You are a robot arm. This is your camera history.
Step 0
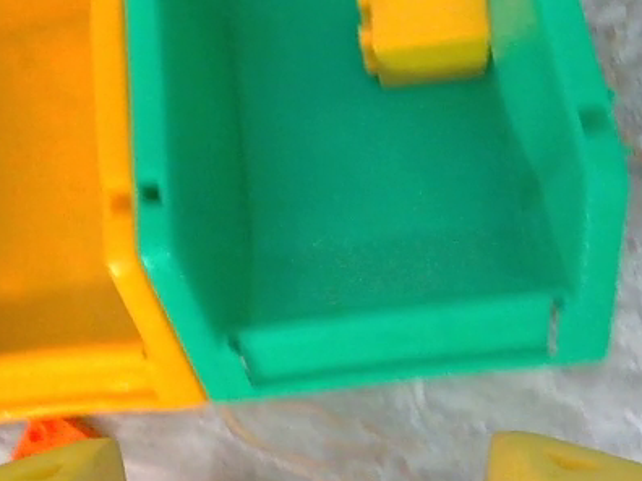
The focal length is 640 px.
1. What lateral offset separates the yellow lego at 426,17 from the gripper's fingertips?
42 mm to the right
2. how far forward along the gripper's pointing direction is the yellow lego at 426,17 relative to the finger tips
around 151 mm
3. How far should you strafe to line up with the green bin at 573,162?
67 mm to the right
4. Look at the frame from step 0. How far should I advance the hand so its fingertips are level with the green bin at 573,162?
around 79 mm
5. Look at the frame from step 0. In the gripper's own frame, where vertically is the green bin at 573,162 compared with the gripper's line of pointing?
20 mm up
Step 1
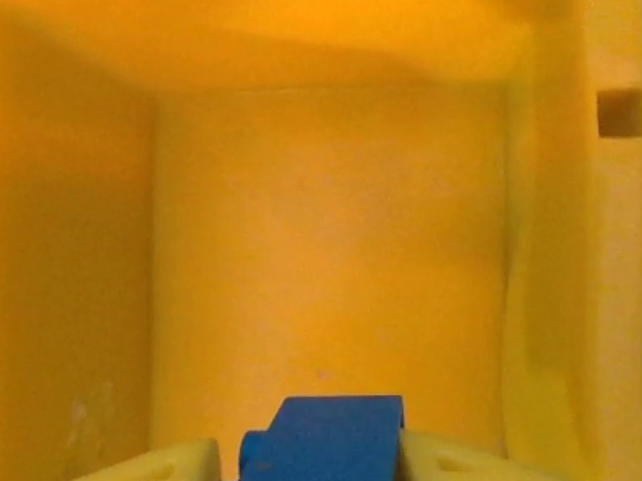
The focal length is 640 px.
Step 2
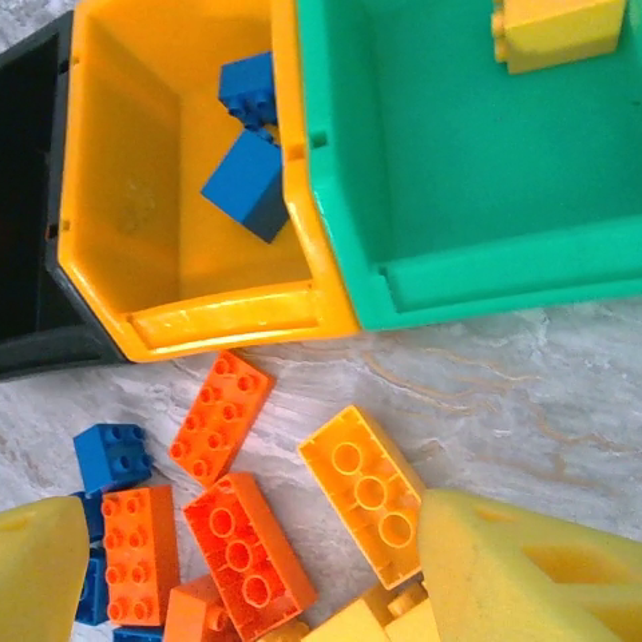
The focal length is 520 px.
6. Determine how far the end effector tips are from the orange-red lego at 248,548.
around 157 mm
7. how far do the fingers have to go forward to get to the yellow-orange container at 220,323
around 141 mm
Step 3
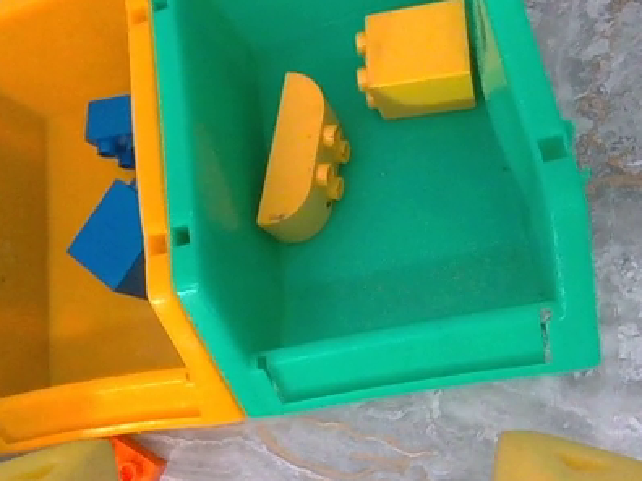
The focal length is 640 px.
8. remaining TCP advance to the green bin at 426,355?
around 98 mm
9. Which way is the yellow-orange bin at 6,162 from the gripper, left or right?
left
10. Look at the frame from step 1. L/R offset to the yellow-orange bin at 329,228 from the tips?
8 mm to the right
